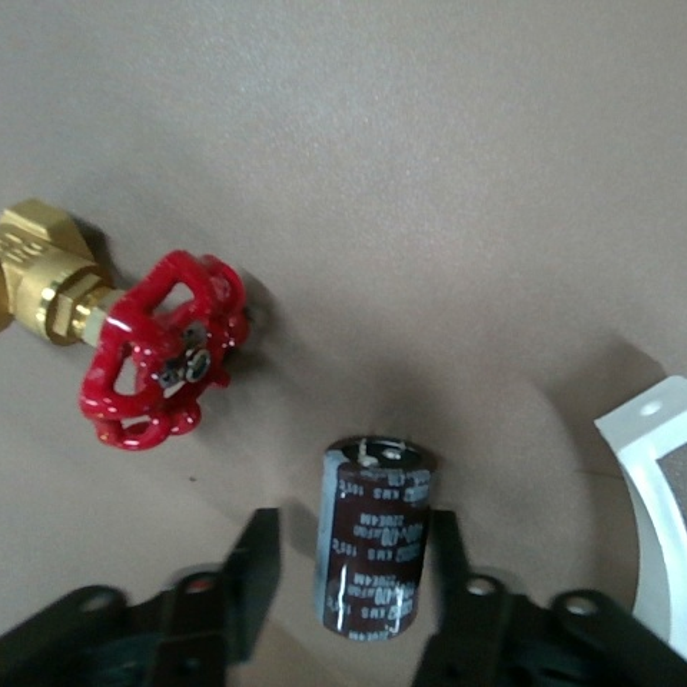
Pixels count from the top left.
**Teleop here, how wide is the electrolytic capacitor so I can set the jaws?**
To grasp the electrolytic capacitor, the gripper must open about 0.028 m.

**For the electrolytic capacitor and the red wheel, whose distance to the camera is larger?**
Measured from the camera, the farther of the electrolytic capacitor and the red wheel is the electrolytic capacitor.

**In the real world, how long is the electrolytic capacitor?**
The longest measurement of the electrolytic capacitor is around 0.052 m.

